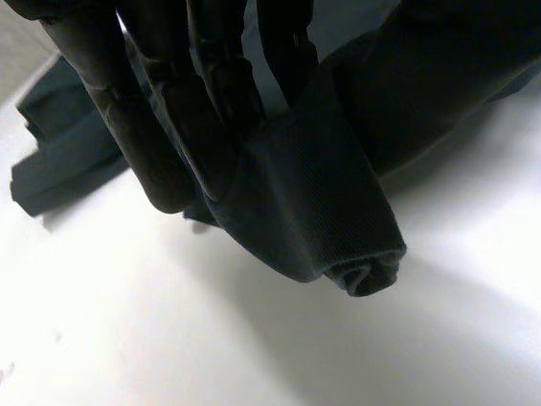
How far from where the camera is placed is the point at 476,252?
162 millimetres

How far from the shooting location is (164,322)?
213mm

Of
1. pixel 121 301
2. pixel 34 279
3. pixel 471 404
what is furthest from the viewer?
pixel 34 279

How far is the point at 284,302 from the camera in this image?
18.7 centimetres

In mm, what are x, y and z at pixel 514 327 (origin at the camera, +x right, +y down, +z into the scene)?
(94, 48, 144)

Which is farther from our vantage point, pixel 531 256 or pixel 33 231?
pixel 33 231

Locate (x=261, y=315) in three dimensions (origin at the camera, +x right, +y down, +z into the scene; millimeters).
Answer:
(-4, 56, 188)

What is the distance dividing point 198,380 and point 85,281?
0.410ft

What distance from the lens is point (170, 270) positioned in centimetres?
23.3

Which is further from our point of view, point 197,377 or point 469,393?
point 197,377

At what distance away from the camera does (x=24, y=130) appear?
19.66 inches

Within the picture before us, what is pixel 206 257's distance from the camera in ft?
0.742

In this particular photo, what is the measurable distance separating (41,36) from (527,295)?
2.670ft

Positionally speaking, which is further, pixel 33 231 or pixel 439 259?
pixel 33 231

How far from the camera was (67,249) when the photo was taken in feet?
0.963

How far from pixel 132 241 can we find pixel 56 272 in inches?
2.69

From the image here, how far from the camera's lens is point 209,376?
182mm

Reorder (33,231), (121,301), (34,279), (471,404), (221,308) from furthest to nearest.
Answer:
(33,231) > (34,279) > (121,301) > (221,308) > (471,404)

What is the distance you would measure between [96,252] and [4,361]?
0.291 feet

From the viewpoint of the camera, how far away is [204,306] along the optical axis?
0.206 m

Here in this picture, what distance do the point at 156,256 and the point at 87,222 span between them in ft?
0.310

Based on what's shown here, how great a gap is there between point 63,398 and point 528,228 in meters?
0.253

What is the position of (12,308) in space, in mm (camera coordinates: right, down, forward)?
(-188, 77, 271)
